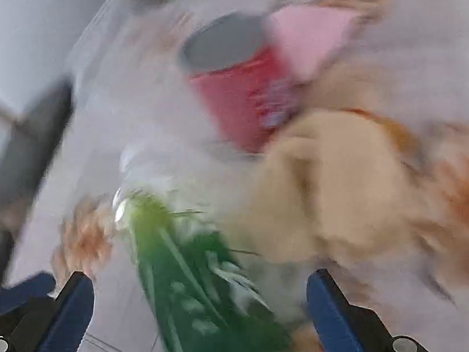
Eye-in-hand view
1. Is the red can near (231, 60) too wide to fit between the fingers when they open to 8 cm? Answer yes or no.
no
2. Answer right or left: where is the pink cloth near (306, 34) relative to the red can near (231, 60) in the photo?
right
